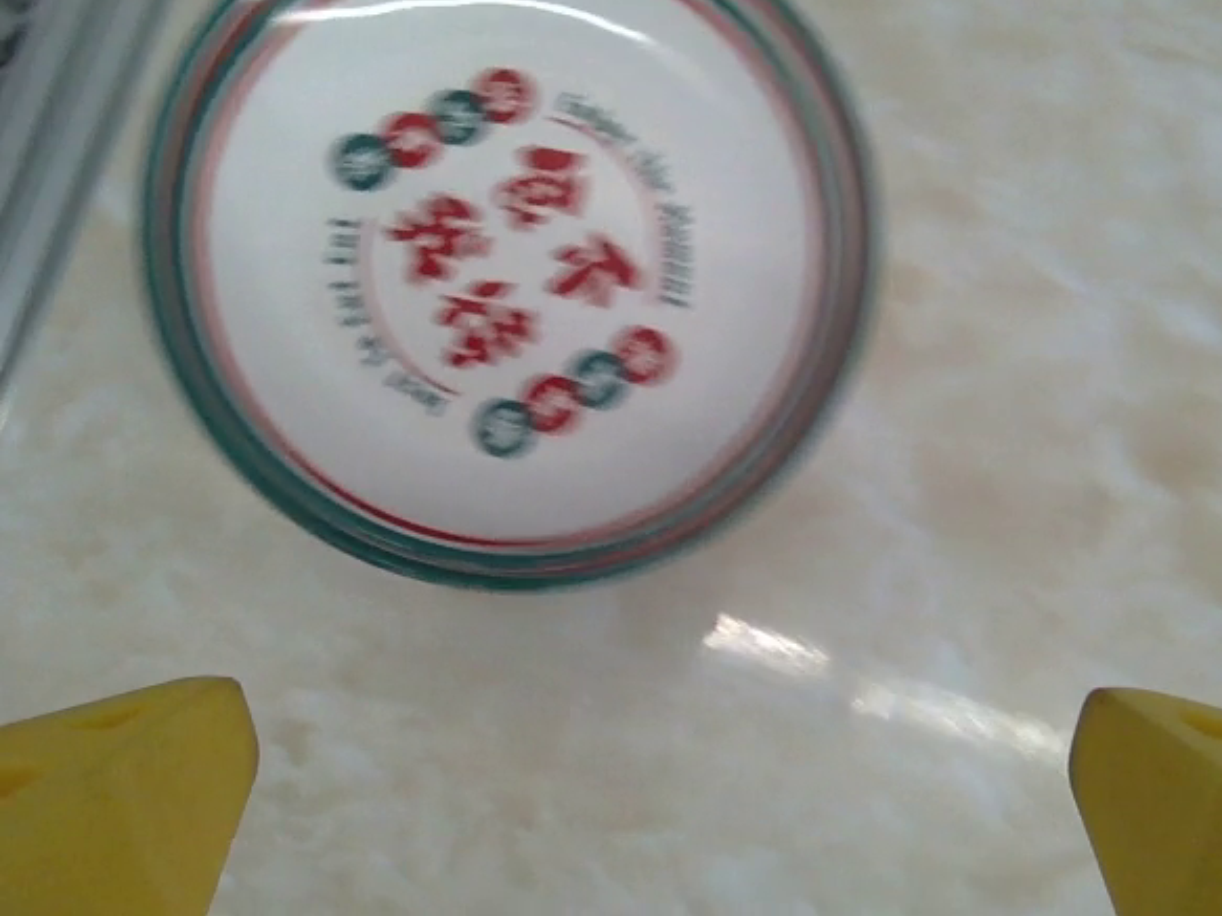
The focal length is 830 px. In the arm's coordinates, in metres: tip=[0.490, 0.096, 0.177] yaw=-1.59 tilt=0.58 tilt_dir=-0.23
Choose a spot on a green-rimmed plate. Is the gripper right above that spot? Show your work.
Green-rimmed plate: pixel (506, 250)
Spot straight below the gripper: (591, 593)
Offset right in the picture ≈ -0.027 m
Offset up in the picture ≈ 0.099 m
Picture right, in the arm's axes = (cos(yaw), sin(yaw)) = (cos(-1.59), sin(-1.59)) = (-0.019, -1.000)
Picture up, in the arm's axes = (-sin(yaw), cos(yaw)) = (1.000, -0.019)
Move = offset right * picture right + offset up * picture up = -0.027 * (-0.019, -1.000) + 0.099 * (1.000, -0.019) = (0.100, 0.025) m
Goal = tip + move = (0.490, 0.096) + (0.100, 0.025) = (0.590, 0.121) m
Distance to move = sqrt(0.100^2 + 0.025^2) = 0.103 m
Lined up (within 0.02 m)? 0.103 >= 0.02, so no
